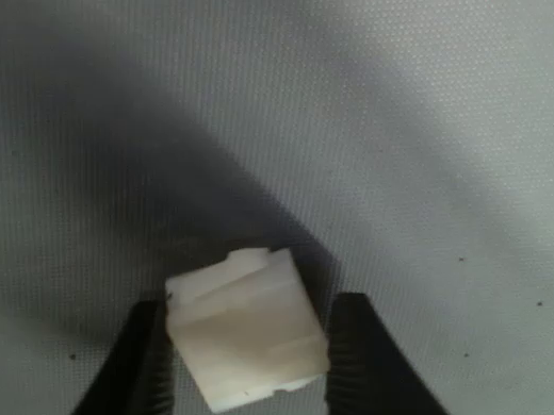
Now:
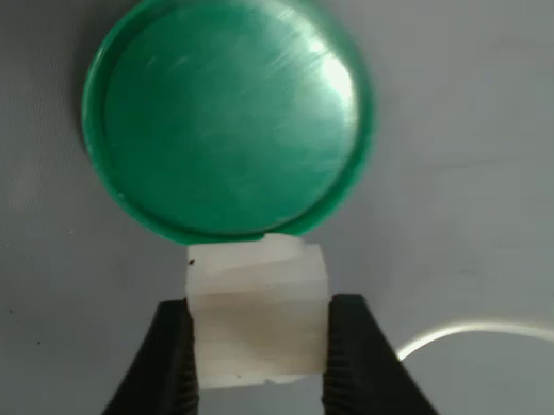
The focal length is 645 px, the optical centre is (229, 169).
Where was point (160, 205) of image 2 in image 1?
out of view
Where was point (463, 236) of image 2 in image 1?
out of view
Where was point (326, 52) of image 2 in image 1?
out of view
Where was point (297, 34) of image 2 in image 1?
out of view
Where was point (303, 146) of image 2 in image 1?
out of view
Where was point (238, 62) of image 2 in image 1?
out of view
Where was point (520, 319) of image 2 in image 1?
out of view
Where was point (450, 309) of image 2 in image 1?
out of view
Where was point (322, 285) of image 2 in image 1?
moved
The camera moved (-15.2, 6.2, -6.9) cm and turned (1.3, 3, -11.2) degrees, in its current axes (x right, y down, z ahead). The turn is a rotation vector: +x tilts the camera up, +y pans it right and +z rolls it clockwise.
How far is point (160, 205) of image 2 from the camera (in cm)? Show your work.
Match in image 1: out of view, so can't triangulate
Depth by eye ≈ 21.2 cm
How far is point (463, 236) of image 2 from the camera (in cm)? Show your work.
Match in image 1: out of view, so can't triangulate
Depth by eye ≈ 22.2 cm
